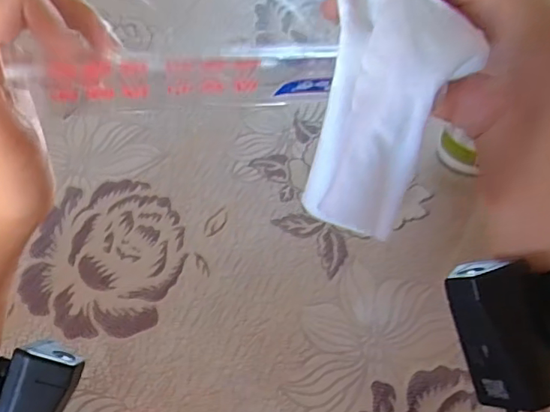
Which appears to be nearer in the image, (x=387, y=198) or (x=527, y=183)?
(x=387, y=198)

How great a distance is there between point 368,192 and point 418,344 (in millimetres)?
183

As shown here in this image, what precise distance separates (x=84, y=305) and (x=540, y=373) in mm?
272

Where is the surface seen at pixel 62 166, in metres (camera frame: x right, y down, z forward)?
(-0.175, -0.032, 0.437)

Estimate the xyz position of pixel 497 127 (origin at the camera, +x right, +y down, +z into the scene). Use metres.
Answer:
(0.104, -0.035, 0.277)

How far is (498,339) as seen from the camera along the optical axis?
248 mm

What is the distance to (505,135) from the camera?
0.903 feet

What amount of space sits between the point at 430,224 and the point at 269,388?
19.3 cm

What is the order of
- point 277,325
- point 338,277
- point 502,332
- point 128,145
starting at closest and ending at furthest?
1. point 502,332
2. point 277,325
3. point 338,277
4. point 128,145

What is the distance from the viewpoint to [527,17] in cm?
25.8

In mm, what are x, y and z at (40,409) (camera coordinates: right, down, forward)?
(-115, 100, 245)

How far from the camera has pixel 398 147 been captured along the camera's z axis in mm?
221

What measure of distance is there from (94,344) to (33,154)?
16.8 cm

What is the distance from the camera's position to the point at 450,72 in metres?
0.218

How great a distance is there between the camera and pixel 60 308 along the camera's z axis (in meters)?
0.350

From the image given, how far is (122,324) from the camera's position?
1.146 feet

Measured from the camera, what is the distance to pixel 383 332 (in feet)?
1.216

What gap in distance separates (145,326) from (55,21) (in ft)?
0.664

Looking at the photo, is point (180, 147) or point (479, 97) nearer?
point (479, 97)

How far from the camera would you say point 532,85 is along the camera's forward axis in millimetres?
266

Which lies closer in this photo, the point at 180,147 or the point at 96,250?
the point at 96,250

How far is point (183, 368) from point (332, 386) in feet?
0.316

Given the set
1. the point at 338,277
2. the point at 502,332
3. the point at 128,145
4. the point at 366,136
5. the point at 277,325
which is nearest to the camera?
the point at 366,136
